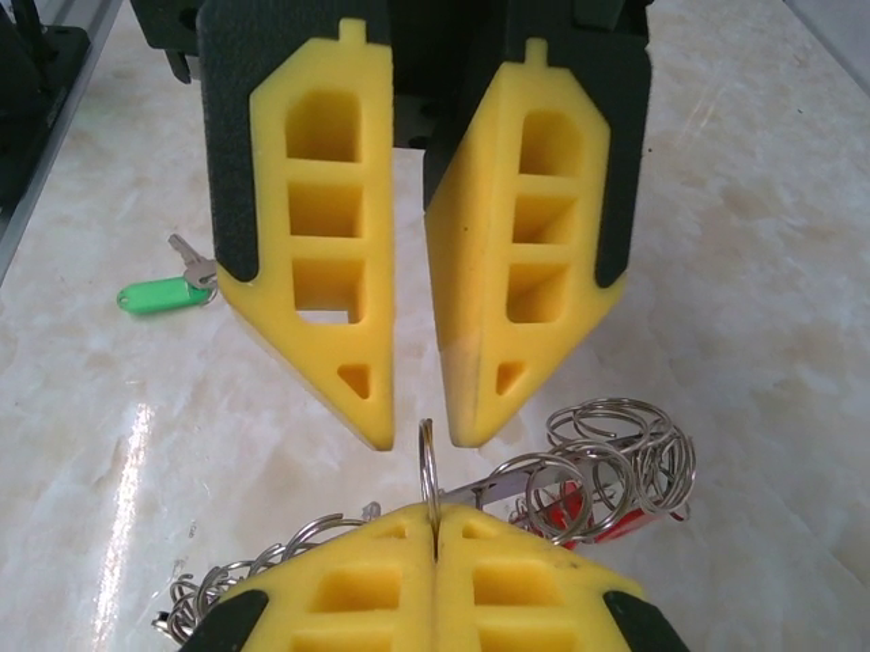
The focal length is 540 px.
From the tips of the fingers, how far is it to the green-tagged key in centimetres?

approximately 26.9 centimeters

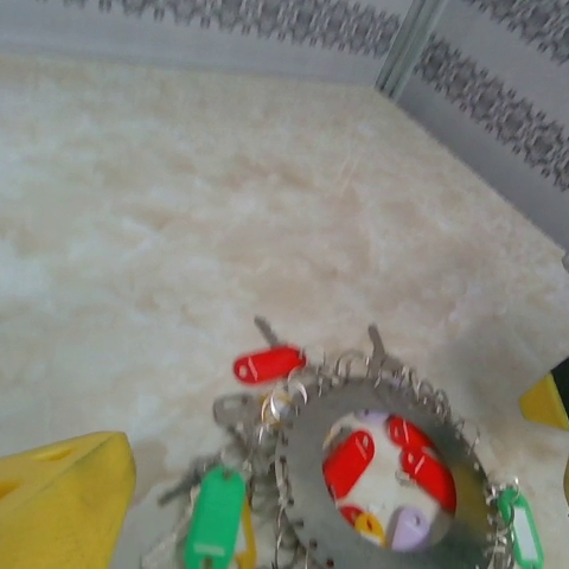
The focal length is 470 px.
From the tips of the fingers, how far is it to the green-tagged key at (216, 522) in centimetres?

approximately 15.6 centimeters

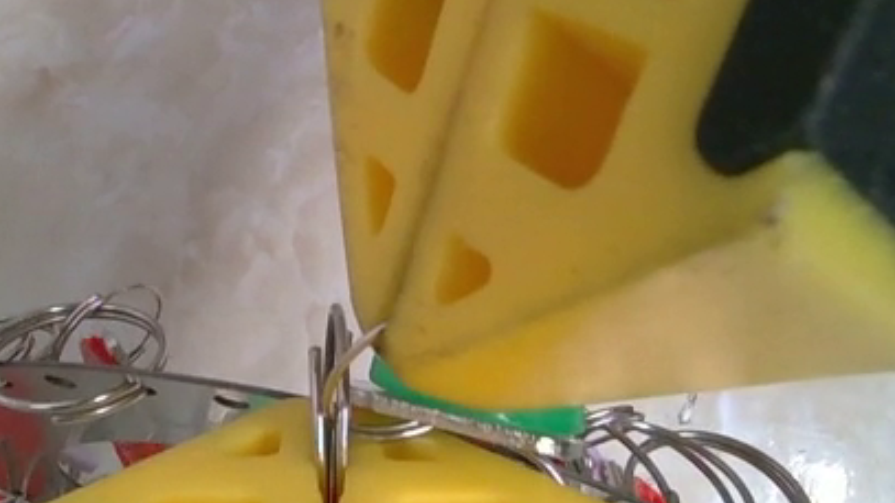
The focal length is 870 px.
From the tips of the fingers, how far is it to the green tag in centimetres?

approximately 2.6 centimeters

